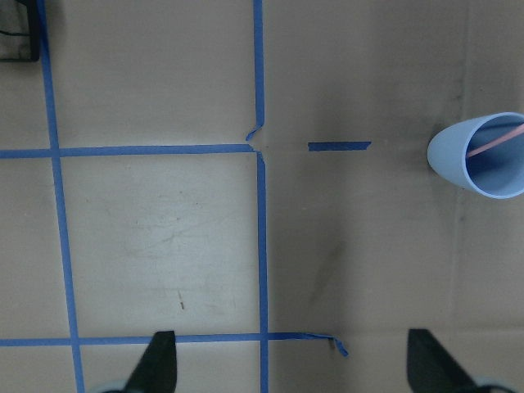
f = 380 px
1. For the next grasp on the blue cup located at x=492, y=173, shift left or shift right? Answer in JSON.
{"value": "right"}
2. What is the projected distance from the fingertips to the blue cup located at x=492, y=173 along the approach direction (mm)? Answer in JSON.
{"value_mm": 253}
